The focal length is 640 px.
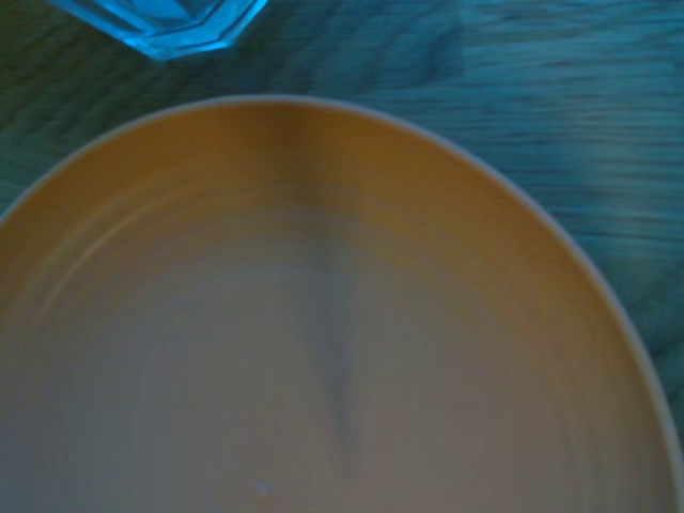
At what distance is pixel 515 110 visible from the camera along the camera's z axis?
16.6 centimetres

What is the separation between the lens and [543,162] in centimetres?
16.3

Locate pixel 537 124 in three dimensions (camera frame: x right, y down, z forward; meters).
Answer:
(0.048, -0.035, 0.165)

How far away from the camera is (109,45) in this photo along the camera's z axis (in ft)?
0.663

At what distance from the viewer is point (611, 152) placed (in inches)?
6.29

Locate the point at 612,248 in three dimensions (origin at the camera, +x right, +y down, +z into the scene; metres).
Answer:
(0.064, -0.003, 0.157)

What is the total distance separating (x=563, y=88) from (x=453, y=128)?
0.029m

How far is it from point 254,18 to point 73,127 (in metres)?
0.068

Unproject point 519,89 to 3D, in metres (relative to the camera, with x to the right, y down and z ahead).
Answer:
(0.044, -0.044, 0.166)

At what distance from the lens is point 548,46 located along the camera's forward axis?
165 mm

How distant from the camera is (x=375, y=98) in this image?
17.6 centimetres

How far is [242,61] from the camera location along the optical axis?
0.188 m

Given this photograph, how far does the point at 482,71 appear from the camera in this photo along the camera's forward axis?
16.9 cm

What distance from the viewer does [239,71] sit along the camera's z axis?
7.41 inches
